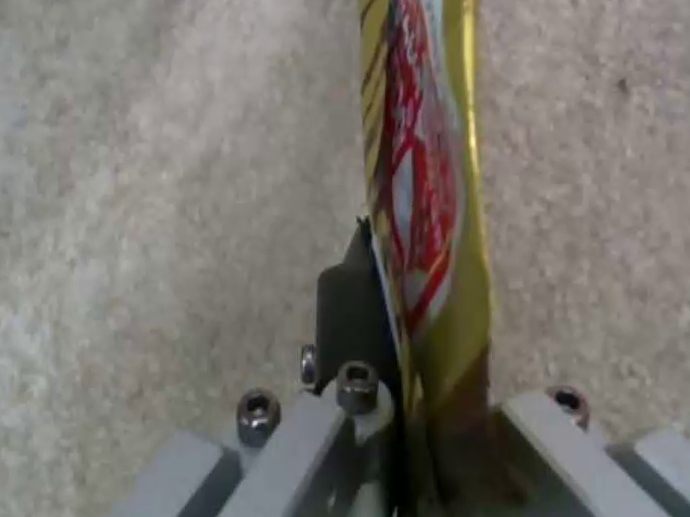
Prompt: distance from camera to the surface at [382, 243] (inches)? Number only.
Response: 4.7

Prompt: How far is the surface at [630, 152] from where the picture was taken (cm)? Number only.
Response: 13.2

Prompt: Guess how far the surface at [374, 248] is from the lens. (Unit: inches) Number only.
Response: 5.0

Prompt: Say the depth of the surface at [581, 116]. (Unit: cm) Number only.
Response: 13.7

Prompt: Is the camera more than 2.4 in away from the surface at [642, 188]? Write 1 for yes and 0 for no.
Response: 1

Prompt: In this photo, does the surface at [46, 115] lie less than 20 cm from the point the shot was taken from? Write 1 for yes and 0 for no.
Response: 1

